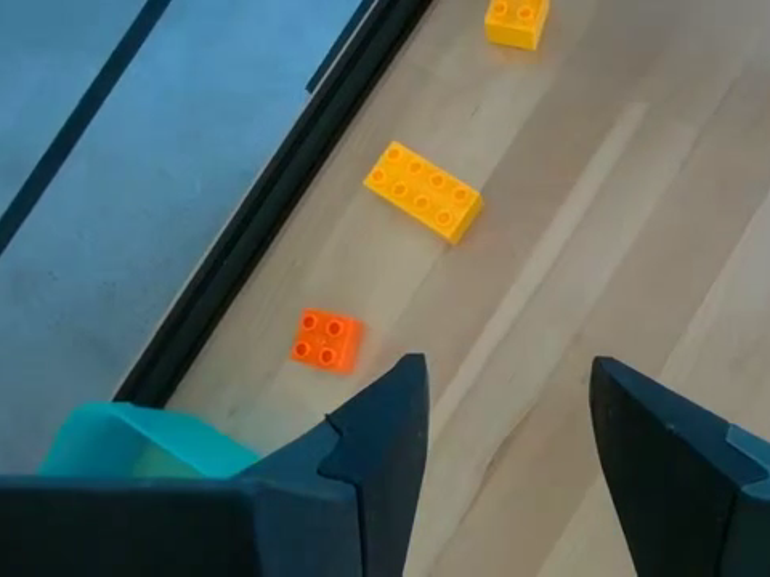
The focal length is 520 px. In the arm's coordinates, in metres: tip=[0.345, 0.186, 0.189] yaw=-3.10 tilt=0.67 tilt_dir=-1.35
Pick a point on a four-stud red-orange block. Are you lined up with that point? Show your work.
Four-stud red-orange block: at (328, 335)
Where the gripper would land if lowered straight down: (532, 432)
Gap right in the image ≈ -0.114 m
Gap up in the image ≈ 0.055 m
Image right, in the arm's axes = (cos(yaw), sin(yaw)) = (cos(-3.10), sin(-3.10)) = (-0.999, -0.042)
Image up, in the arm's axes = (-sin(yaw), cos(yaw)) = (0.042, -0.999)
Move = gap right × image right + gap up × image up = -0.114 × (-0.999, -0.042) + 0.055 × (0.042, -0.999) = (0.116, -0.050) m
Goal = tip + move = (0.345, 0.186) + (0.116, -0.050) = (0.461, 0.136) m
Distance to move = √(0.116² + (-0.050)²) = 0.126 m
Lined up (within 0.02 m)? 0.126 ≥ 0.02, so no
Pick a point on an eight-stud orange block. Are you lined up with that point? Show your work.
Eight-stud orange block: at (417, 186)
Where the gripper would land if lowered straight down: (532, 432)
Gap right in the image ≈ -0.060 m
Gap up in the image ≈ 0.140 m
Image right, in the arm's axes = (cos(yaw), sin(yaw)) = (cos(-3.10), sin(-3.10)) = (-0.999, -0.042)
Image up, in the arm's axes = (-sin(yaw), cos(yaw)) = (0.042, -0.999)
Move = gap right × image right + gap up × image up = -0.060 × (-0.999, -0.042) + 0.140 × (0.042, -0.999) = (0.066, -0.137) m
Goal = tip + move = (0.345, 0.186) + (0.066, -0.137) = (0.411, 0.049) m
Distance to move = √(0.066² + (-0.137)²) = 0.152 m
Lined up (within 0.02 m)? 0.152 ≥ 0.02, so no
